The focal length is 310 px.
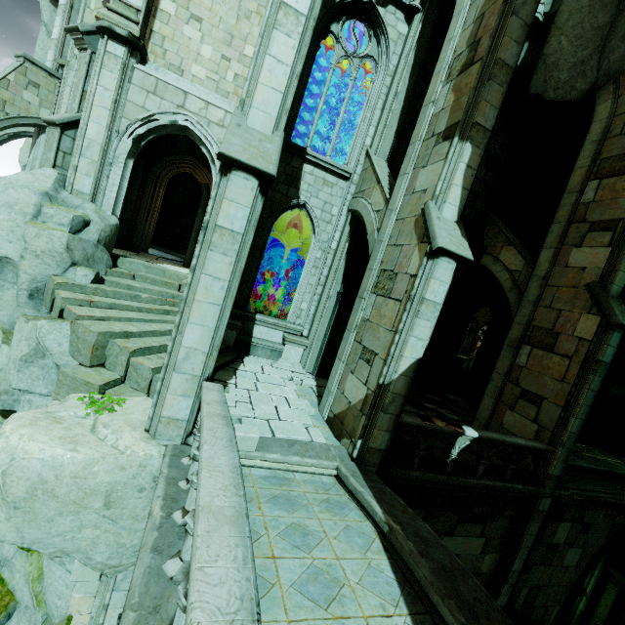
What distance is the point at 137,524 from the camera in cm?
530

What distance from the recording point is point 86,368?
717cm

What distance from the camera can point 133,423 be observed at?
562 centimetres

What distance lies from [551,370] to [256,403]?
855 centimetres

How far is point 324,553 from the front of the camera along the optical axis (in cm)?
426

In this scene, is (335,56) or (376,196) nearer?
(376,196)

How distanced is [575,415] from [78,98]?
1654 centimetres

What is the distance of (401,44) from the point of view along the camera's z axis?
36.6ft

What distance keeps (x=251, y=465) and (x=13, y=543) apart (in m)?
3.61

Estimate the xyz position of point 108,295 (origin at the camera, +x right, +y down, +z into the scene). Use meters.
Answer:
(-5.78, -0.49, 8.88)

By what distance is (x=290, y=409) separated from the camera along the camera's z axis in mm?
8273

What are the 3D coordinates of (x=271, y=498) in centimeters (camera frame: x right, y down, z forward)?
(-68, 311, 522)

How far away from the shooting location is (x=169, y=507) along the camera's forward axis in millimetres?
3824

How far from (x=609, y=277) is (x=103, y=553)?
13.0 meters

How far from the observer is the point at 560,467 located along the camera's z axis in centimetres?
865

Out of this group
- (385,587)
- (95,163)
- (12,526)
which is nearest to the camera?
(385,587)

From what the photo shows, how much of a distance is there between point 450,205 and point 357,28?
13.7 metres

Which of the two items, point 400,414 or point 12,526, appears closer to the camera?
point 12,526

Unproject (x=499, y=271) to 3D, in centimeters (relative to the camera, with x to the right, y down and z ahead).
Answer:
(704, -152, 1176)

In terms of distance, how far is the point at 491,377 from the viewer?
10.8m

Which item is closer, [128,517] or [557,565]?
[128,517]

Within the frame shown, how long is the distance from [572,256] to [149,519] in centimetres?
1210

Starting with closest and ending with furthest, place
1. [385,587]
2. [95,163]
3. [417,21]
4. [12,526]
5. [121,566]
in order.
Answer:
1. [385,587]
2. [12,526]
3. [121,566]
4. [95,163]
5. [417,21]
